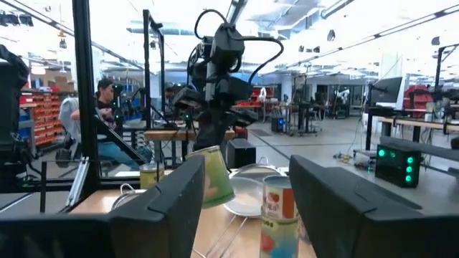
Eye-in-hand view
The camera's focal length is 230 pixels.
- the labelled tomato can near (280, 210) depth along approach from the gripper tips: 204 millimetres.
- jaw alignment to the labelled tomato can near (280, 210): 70 millimetres to the right and 195 millimetres down.
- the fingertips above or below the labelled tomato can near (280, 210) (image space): Above.
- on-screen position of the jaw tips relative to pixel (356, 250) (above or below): Above.
